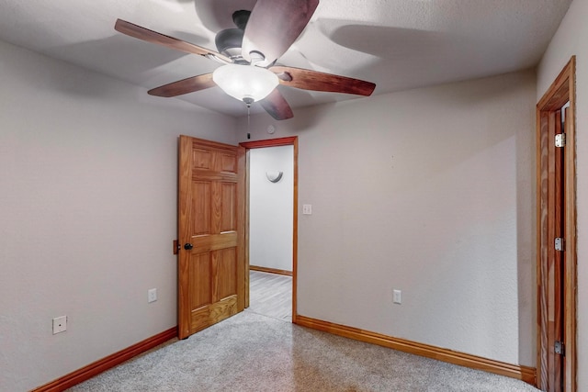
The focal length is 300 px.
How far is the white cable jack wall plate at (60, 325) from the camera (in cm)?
205.9
